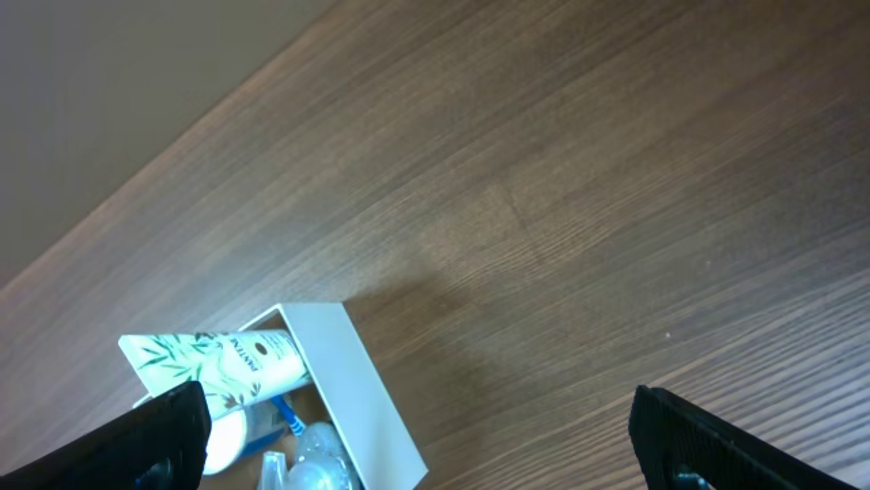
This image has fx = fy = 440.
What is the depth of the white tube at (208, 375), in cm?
32.6
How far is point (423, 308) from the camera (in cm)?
43.3
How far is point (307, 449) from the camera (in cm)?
33.2
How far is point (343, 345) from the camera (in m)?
0.413
